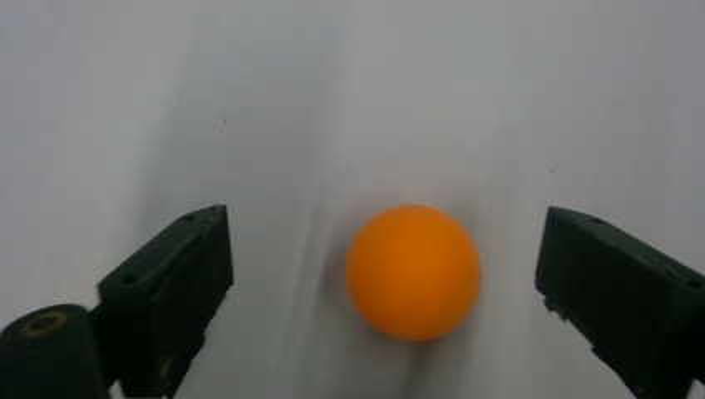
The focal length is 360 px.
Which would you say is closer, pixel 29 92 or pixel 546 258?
pixel 546 258

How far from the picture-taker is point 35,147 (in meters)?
0.153

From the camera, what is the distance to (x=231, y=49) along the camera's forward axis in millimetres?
151

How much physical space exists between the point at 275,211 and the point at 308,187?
1.6 centimetres

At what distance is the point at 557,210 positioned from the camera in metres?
0.088

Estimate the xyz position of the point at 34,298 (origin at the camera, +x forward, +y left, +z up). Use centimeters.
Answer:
(14.4, 12.8, -4.0)

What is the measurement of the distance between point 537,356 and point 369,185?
8.5cm

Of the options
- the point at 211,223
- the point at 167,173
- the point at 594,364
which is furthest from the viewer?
the point at 167,173

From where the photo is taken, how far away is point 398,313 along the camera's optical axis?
9.9 centimetres

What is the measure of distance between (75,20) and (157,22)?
38 mm

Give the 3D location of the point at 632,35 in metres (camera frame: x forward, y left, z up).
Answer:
(0.138, -0.108, 0.063)

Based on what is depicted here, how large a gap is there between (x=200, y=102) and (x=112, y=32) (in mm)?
54

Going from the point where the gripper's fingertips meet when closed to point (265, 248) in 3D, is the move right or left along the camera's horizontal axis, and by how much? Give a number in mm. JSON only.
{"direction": "left", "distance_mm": 43}

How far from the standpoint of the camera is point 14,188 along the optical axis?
0.495 feet

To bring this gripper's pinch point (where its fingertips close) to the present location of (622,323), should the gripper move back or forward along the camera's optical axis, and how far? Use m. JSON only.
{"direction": "back", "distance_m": 0.045}

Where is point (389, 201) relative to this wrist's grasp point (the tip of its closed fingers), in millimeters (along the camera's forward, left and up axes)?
(24, -5, 7)

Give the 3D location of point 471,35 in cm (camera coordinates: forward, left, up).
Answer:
(14.3, -4.7, 6.6)

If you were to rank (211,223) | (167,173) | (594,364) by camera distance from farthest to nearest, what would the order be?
(167,173) → (594,364) → (211,223)

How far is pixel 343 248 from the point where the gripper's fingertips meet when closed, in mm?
29

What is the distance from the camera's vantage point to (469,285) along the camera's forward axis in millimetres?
102

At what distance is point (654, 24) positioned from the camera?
0.138 metres

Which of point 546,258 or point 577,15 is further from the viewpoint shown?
point 577,15

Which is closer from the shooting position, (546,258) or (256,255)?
(546,258)

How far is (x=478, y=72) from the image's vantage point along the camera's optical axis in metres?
0.141

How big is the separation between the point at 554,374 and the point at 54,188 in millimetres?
208

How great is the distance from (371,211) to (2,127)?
0.164 metres

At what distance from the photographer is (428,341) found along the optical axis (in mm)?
130
